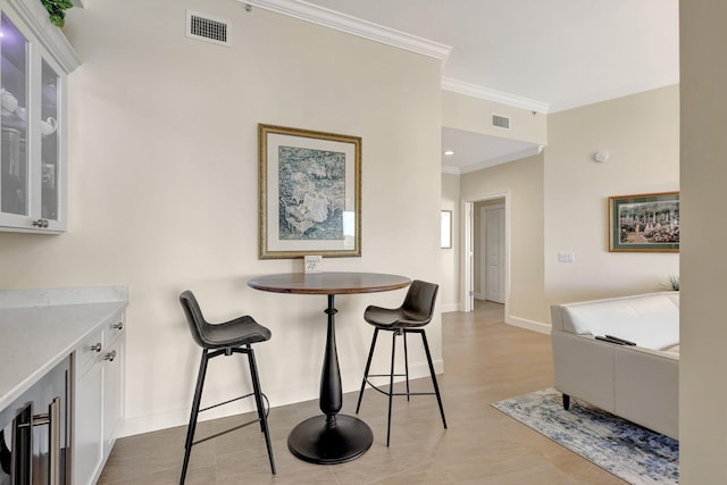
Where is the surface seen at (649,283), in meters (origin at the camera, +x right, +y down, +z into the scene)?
(3.17, 0.45, 3.81)

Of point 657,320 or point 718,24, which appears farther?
point 657,320

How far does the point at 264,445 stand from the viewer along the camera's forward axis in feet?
6.77

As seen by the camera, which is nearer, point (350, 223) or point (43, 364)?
point (43, 364)

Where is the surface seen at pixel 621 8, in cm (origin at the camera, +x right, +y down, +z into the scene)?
(198, -180, 264)

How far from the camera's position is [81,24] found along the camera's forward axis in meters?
2.06

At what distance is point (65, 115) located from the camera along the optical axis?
6.37 ft

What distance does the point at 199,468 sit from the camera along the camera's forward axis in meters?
1.85

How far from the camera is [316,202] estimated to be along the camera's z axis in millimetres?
2668

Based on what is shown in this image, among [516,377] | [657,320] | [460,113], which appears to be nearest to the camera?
[657,320]

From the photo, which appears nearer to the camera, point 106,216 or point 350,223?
point 106,216

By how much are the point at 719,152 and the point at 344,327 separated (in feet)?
7.85

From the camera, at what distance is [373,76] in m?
2.91

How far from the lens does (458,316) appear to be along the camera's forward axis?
5.66 metres

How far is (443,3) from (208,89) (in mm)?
1834

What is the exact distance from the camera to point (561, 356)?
2.48 m

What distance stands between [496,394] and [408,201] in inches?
69.0

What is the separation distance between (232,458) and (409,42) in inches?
133

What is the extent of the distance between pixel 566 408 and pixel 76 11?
413cm

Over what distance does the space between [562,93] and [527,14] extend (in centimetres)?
181

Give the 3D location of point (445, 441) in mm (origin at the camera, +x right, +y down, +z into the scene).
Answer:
(506, 1221, 2111)

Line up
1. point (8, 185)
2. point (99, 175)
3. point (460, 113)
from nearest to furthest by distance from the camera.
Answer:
point (8, 185)
point (99, 175)
point (460, 113)

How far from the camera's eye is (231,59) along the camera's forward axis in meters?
2.40
